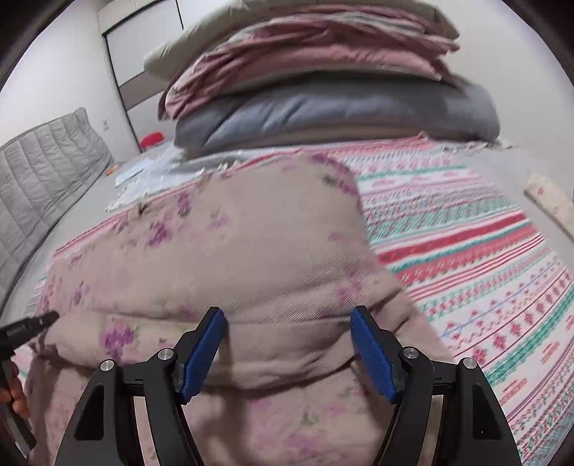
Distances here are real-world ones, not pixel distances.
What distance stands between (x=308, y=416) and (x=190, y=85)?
1.992 feet

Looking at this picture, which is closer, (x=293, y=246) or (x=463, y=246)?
(x=293, y=246)

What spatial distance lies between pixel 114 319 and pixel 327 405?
16.5 cm

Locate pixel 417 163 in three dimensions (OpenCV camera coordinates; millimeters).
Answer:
(232, -154, 329)

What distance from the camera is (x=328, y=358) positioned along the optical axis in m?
0.115

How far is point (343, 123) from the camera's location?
42.1 cm

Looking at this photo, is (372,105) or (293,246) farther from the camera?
(372,105)

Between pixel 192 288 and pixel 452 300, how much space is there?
207 mm

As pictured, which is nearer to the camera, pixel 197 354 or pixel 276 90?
pixel 197 354

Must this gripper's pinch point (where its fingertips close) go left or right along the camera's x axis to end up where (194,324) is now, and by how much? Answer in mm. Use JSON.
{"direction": "left", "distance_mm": 60}

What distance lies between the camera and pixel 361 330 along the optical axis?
98mm

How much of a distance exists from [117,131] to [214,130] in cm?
175.5

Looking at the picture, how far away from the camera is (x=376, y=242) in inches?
8.54

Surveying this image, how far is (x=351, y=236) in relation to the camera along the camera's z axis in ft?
0.490

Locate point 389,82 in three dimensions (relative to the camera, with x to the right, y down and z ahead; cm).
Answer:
(23.4, -38.4, 36.2)

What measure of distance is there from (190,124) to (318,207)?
1.484ft

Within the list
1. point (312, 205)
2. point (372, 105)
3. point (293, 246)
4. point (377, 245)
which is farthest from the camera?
point (372, 105)

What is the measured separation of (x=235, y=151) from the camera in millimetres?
443

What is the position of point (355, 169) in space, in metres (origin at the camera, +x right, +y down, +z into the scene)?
(0.111, -0.132, 0.339)

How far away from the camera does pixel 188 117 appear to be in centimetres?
42.0

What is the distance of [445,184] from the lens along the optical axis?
0.271 metres

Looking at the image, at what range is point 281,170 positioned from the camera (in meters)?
0.207

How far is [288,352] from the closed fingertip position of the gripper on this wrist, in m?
0.026

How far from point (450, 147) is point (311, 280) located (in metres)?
0.504

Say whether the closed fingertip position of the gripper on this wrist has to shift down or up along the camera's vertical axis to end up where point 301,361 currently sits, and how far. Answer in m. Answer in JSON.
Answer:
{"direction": "down", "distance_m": 0.026}

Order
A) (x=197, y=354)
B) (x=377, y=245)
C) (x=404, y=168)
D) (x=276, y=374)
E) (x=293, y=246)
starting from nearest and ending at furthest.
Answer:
1. (x=197, y=354)
2. (x=276, y=374)
3. (x=293, y=246)
4. (x=377, y=245)
5. (x=404, y=168)

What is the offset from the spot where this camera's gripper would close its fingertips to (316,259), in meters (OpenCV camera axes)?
(0.016, -0.030, 0.003)
